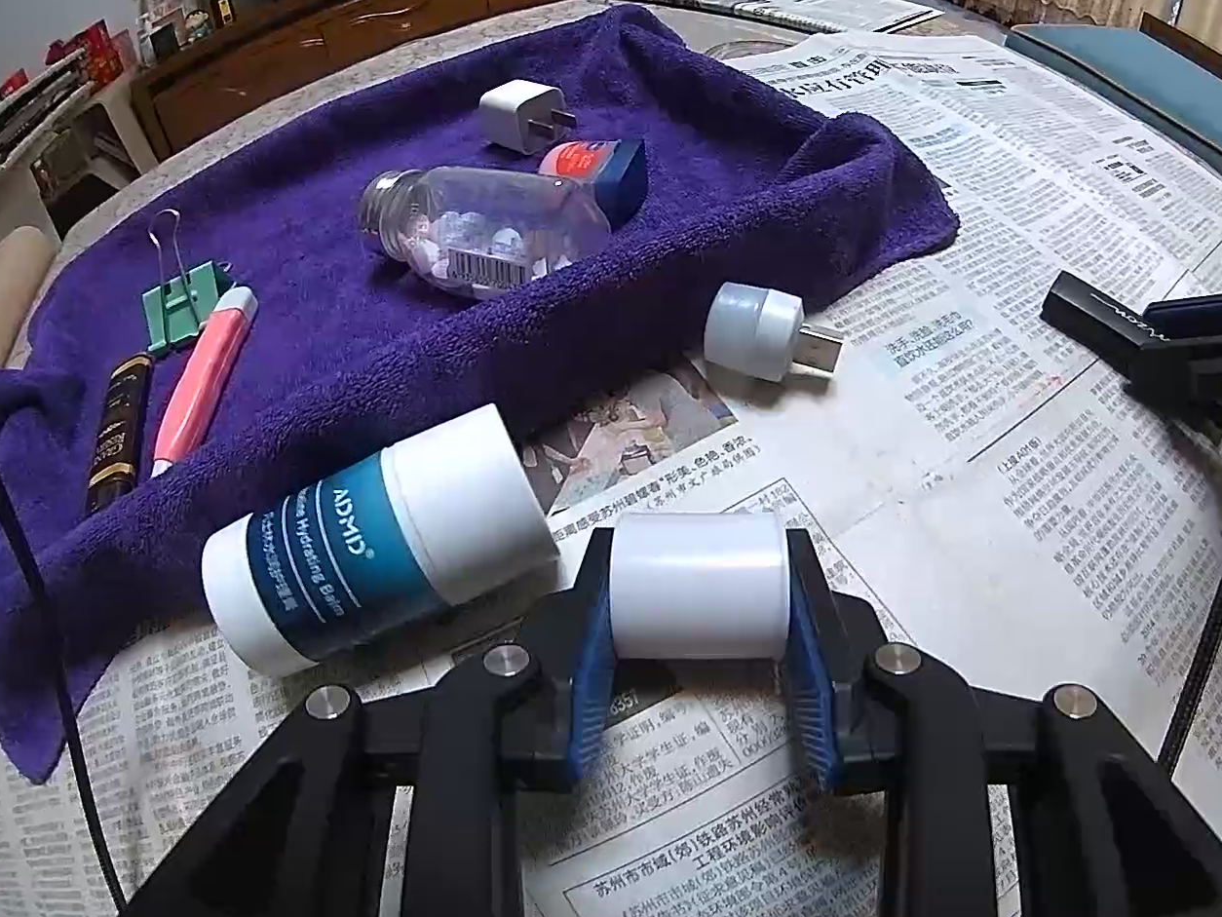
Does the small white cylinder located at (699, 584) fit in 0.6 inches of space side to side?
no
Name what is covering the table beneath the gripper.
Printed newspaper sheets
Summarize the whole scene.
A black gripper with blue pads holds a small white cylinder above a table covered in newspaper. Nearby are a white and teal balm container and a small white USB device. A purple towel behind them holds a clear bottle, a power adapter, a green binder clip and a few other small items.
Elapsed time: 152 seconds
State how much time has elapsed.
The elapsed time is 152 seconds.
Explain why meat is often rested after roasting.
Resting lets the juices redistribute so that less is lost when the meat is cut.
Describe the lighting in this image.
Fairly even indoor lighting
